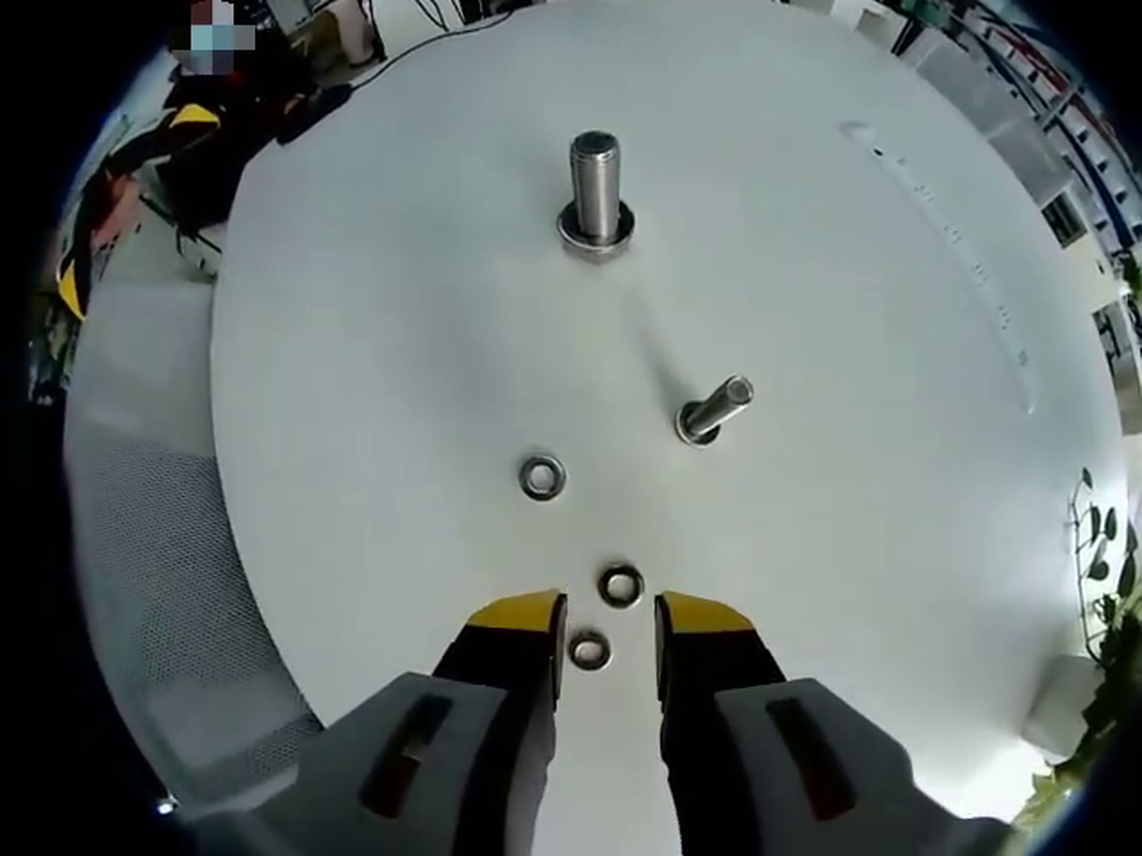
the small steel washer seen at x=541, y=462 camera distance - 16cm.
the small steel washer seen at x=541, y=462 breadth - 2cm.
